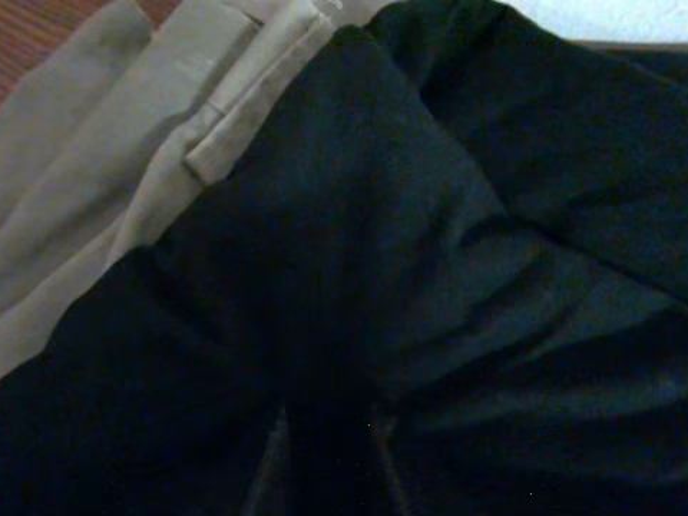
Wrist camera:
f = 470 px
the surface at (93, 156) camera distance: 0.126 metres
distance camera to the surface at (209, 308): 0.107 metres
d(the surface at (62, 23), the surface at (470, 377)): 0.174 metres
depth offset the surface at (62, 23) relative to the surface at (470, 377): 0.042 metres
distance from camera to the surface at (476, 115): 0.138 metres
